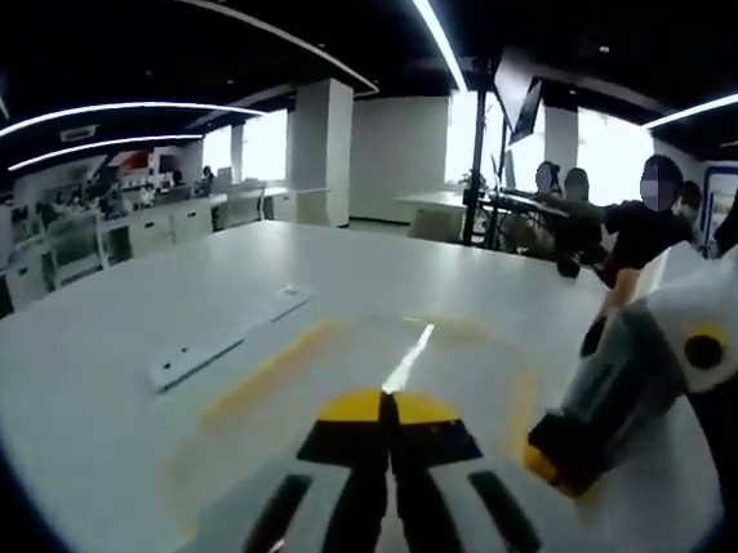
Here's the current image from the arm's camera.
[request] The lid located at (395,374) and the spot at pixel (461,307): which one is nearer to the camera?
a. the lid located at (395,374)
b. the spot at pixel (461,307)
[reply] a. the lid located at (395,374)
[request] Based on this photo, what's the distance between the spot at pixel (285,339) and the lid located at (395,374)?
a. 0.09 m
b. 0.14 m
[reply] b. 0.14 m
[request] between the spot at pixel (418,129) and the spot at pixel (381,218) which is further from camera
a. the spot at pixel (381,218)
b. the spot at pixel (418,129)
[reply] a. the spot at pixel (381,218)
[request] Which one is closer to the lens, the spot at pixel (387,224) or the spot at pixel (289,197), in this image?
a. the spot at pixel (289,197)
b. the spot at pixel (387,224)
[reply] a. the spot at pixel (289,197)
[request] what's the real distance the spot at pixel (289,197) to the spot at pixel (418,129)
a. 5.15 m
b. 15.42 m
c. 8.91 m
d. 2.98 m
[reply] d. 2.98 m
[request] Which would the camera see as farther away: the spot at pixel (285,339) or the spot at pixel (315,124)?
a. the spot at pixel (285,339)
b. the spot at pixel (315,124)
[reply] b. the spot at pixel (315,124)
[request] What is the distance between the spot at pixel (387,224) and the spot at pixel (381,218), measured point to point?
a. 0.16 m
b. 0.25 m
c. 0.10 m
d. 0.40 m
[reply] b. 0.25 m
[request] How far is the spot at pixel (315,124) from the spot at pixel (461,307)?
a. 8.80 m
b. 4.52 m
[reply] b. 4.52 m
